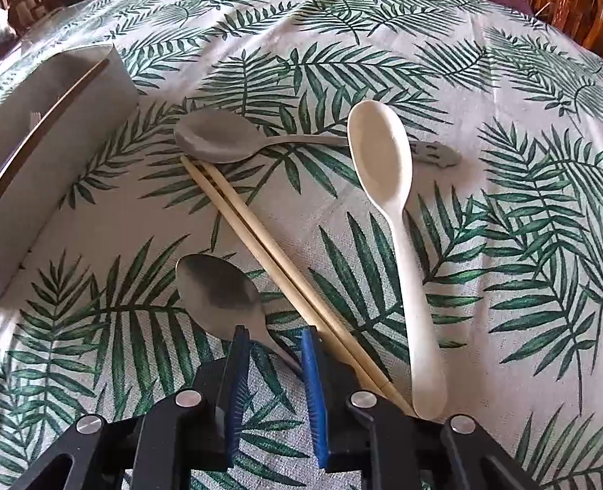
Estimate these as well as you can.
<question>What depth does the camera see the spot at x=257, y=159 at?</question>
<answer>177 mm</answer>
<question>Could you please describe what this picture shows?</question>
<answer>A gripper with dark jaws reaches over a table covered with a leaf-patterned cloth, where some spoons and a pair of chopsticks lie beside a grey box-like container.</answer>
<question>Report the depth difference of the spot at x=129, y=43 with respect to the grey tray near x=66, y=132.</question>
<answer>126 mm</answer>
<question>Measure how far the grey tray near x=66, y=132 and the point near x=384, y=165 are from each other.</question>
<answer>197 mm</answer>
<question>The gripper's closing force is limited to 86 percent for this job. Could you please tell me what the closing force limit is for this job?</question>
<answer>The closing force limit is 86 percent.</answer>
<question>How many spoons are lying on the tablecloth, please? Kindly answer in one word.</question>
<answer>Three</answer>
